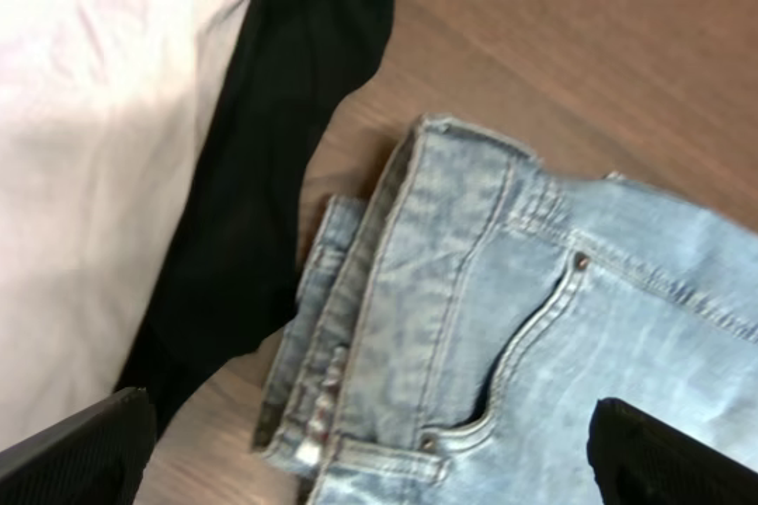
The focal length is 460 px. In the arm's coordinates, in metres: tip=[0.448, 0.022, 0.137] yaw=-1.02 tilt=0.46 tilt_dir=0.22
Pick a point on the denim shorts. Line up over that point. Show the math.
Denim shorts: pixel (521, 292)
Going straight down, the gripper lands at: (330, 317)
Error right in the image ≈ 0.094 m
Error up in the image ≈ 0.013 m
Image right, in the arm's axes = (cos(yaw), sin(yaw)) = (cos(-1.02), sin(-1.02)) = (0.523, -0.852)
Image up, in the arm's axes = (-sin(yaw), cos(yaw)) = (0.852, 0.523)
Move = error right × image right + error up × image up = 0.094 × (0.523, -0.852) + 0.013 × (0.852, 0.523) = (0.060, -0.073) m
Target = tip + move = (0.448, 0.022) + (0.060, -0.073) = (0.508, -0.051) m
Length of the move = √(0.060² + (-0.073)²) = 0.094 m
Lined up before the move (within 0.02 m)? 0.094 ≥ 0.02, so no
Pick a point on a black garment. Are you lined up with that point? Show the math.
Black garment: pixel (312, 41)
Going straight down, the gripper lands at: (330, 317)
Error right in the image ≈ -0.010 m
Error up in the image ≈ 0.131 m
Image right, in the arm's axes = (cos(yaw), sin(yaw)) = (cos(-1.02), sin(-1.02)) = (0.523, -0.852)
Image up, in the arm's axes = (-sin(yaw), cos(yaw)) = (0.852, 0.523)
Move = error right × image right + error up × image up = -0.010 × (0.523, -0.852) + 0.131 × (0.852, 0.523) = (0.106, 0.077) m
Target = tip + move = (0.448, 0.022) + (0.106, 0.077) = (0.554, 0.099) m
Length of the move = √(0.106² + 0.077²) = 0.131 m
Lined up (within 0.02 m)? 0.131 ≥ 0.02, so no
